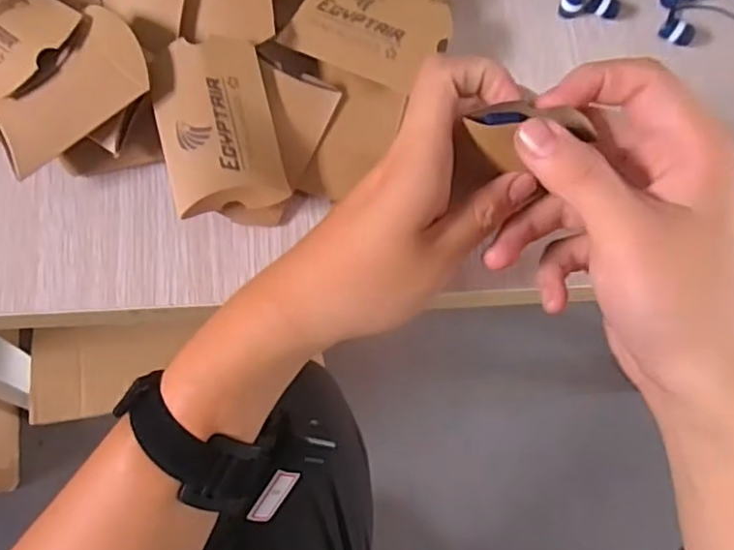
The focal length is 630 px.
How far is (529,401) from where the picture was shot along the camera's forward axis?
3.428 feet

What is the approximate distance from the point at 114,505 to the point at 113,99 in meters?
0.191

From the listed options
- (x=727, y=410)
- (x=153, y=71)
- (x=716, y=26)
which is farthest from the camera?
(x=716, y=26)

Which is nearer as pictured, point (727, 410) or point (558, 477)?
point (727, 410)

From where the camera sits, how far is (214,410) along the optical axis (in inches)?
10.26

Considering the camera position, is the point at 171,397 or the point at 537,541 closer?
the point at 171,397

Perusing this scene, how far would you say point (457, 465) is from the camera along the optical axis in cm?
102.4

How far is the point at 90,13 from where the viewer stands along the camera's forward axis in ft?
0.995

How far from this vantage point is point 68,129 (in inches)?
11.55

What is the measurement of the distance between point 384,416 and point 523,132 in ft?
2.536

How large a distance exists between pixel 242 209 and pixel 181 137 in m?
0.046

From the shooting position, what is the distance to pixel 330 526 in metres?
0.418

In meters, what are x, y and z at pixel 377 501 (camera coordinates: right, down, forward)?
(0.008, 0.353, 0.969)

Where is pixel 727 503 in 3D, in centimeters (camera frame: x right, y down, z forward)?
(13.6, 9.0, 26.6)

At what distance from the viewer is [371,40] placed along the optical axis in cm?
34.3

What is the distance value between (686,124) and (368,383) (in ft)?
2.473

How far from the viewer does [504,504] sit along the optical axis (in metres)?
1.031

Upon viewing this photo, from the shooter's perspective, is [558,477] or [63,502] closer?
[63,502]

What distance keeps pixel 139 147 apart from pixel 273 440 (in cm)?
16.8

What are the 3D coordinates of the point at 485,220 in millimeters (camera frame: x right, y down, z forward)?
(47, -22, 280)

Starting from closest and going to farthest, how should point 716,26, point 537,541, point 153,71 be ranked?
point 153,71 → point 716,26 → point 537,541

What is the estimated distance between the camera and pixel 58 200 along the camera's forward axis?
0.311m

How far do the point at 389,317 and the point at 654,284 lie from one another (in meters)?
0.097
